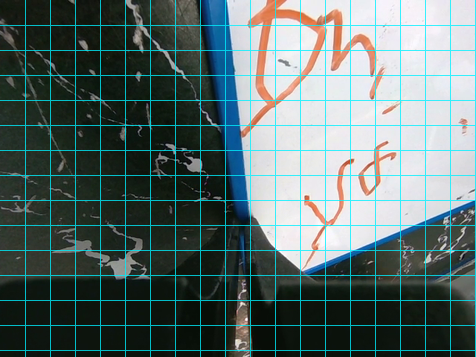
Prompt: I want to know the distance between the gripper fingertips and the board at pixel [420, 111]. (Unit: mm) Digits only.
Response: 93

